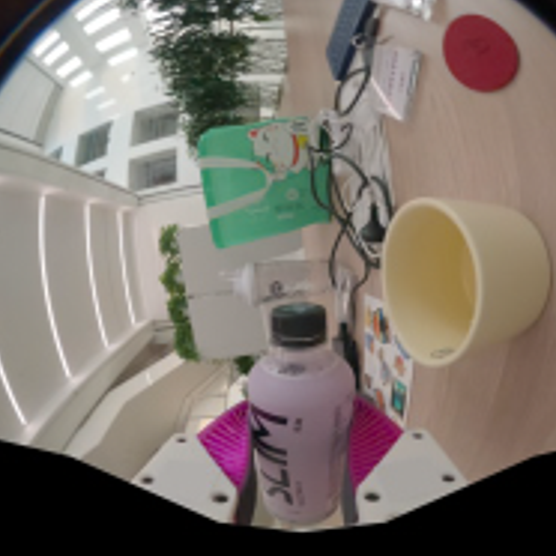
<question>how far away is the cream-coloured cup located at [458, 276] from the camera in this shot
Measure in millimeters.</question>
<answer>158 millimeters</answer>
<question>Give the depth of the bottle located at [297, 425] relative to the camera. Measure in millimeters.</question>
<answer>95 millimeters</answer>
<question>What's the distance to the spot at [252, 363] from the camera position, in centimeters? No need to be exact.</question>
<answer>328 centimeters</answer>
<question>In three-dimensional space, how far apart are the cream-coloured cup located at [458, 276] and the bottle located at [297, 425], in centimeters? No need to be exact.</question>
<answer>15 centimeters</answer>
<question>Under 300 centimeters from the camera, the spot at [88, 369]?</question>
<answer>no</answer>
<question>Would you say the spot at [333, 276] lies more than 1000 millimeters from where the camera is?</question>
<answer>no</answer>
